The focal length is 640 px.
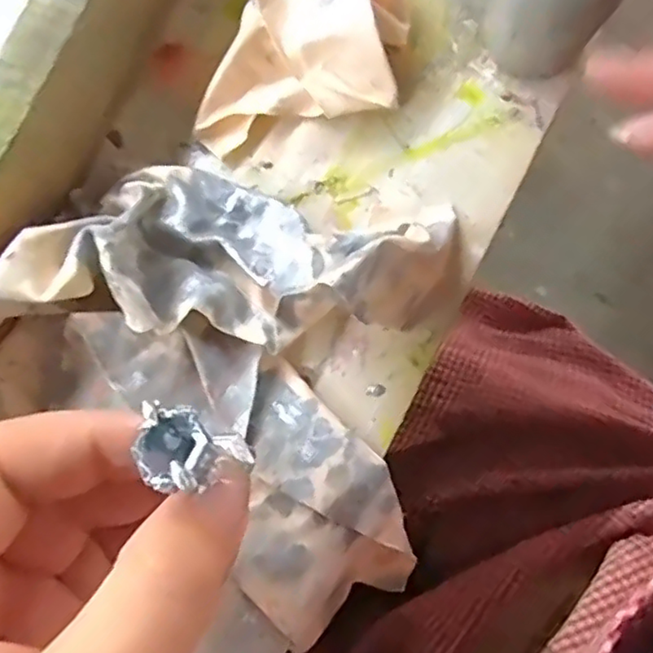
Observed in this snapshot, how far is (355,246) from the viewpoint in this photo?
0.198 metres

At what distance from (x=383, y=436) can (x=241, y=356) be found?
0.053 meters

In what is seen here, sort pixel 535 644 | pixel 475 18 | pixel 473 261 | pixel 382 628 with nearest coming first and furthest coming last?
pixel 473 261, pixel 475 18, pixel 535 644, pixel 382 628

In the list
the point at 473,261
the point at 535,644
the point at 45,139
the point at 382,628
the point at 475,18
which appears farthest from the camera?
the point at 382,628

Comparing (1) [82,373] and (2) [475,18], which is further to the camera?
(2) [475,18]

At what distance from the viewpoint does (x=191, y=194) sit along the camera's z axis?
0.703 ft

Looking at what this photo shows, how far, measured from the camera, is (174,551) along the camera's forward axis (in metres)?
0.120

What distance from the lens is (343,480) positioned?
20.0 cm

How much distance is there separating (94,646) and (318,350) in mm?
121

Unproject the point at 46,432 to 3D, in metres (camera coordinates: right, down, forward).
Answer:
(-0.056, 0.021, 0.129)

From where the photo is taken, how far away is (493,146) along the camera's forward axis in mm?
235

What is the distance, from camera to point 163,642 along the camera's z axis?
111mm

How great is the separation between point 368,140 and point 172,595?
17.3 cm

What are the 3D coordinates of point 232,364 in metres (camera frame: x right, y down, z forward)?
(-0.030, 0.012, 0.204)

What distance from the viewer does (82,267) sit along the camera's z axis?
188 mm

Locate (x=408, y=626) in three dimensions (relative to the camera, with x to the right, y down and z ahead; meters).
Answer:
(0.043, 0.157, 0.340)

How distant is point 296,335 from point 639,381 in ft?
0.925

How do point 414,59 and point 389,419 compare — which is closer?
point 389,419

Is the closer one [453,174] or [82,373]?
[82,373]

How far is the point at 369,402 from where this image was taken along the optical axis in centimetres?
21.2

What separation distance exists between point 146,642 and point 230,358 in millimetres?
104

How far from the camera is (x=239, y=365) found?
0.204m
